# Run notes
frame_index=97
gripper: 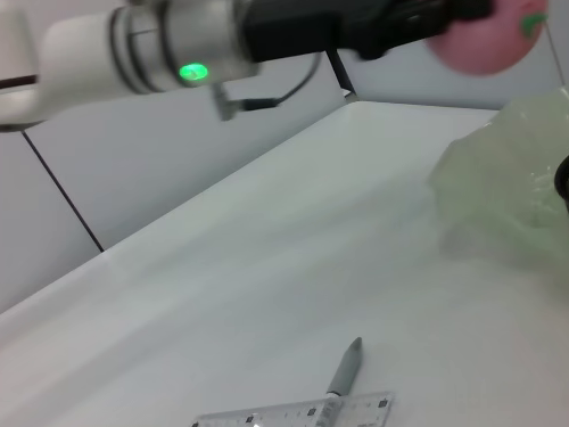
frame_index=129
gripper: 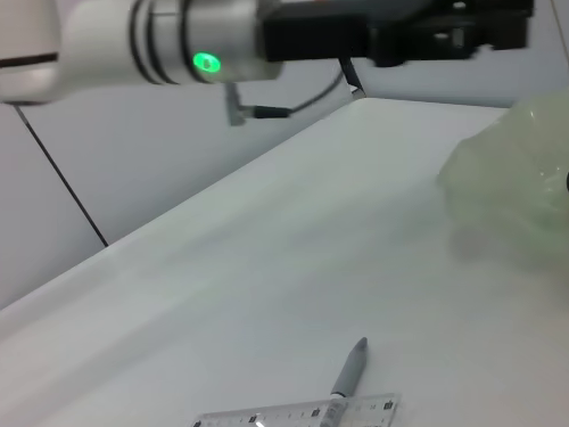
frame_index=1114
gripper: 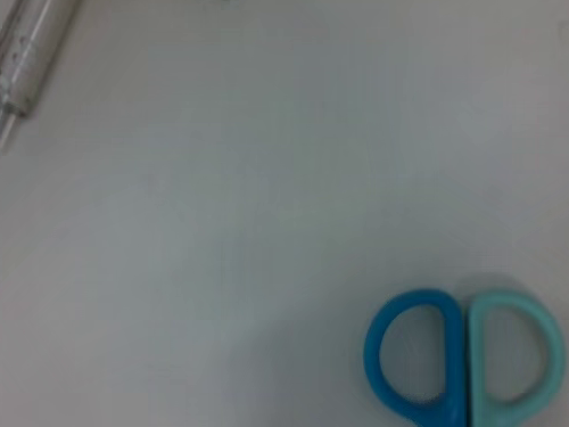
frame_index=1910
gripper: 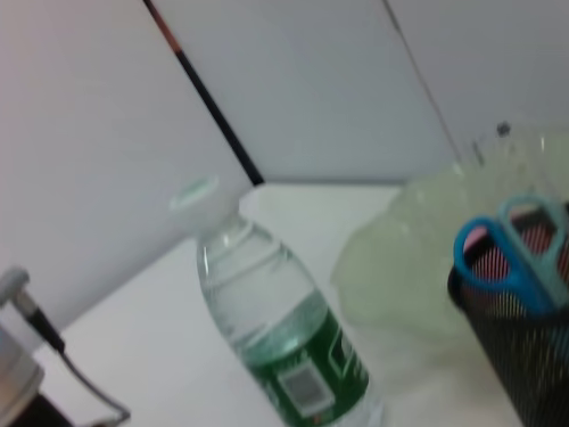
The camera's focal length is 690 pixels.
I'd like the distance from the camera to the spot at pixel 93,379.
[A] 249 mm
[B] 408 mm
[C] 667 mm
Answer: C
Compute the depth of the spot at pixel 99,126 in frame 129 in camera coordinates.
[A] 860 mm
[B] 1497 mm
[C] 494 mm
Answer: A
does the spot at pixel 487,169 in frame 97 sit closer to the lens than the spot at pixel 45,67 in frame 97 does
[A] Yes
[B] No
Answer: B
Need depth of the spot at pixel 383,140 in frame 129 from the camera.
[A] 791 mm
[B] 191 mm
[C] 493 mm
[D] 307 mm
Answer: A
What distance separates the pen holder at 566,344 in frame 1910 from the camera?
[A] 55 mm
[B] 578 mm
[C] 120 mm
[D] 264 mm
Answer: D
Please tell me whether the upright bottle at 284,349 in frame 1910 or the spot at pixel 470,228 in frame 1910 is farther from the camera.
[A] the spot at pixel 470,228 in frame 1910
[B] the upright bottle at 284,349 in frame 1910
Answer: B
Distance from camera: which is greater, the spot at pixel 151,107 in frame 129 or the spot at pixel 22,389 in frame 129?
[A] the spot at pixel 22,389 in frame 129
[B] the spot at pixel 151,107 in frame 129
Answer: B
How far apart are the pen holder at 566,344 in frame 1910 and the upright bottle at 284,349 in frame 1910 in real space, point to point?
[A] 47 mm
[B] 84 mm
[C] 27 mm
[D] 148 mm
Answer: D
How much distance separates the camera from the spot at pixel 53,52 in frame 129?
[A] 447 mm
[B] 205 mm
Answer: A
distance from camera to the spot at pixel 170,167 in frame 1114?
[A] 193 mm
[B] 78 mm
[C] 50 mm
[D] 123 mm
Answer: A
